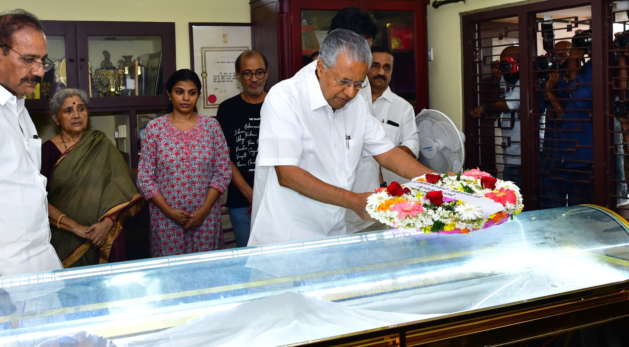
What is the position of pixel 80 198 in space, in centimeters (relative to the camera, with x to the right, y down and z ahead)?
(-123, 13, 343)

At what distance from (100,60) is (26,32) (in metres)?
2.48

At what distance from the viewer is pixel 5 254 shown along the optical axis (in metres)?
2.10

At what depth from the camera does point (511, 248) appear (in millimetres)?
2301

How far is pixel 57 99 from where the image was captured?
356 centimetres

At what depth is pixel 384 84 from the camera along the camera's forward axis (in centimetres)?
385

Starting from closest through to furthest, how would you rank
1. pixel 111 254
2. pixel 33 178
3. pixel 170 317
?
pixel 170 317, pixel 33 178, pixel 111 254

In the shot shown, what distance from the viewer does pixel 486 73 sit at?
16.0ft

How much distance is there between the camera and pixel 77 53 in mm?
4379

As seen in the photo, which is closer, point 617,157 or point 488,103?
point 617,157

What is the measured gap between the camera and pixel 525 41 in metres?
4.43

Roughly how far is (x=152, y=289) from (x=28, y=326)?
0.34 m

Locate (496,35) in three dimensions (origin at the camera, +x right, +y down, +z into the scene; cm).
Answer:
(133, -101, 488)

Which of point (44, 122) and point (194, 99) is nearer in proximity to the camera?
point (194, 99)

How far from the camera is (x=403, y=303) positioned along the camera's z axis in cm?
202

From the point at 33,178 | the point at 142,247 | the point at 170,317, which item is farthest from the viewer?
the point at 142,247

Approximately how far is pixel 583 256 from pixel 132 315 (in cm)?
151

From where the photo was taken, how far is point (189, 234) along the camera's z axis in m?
3.60

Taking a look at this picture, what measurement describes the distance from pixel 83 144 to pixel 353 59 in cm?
180

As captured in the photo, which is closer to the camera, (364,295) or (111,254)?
(364,295)

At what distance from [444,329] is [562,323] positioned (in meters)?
0.44

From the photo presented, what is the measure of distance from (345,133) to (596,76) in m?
2.06

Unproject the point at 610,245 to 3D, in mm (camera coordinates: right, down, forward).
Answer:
(1012, 248, 2302)
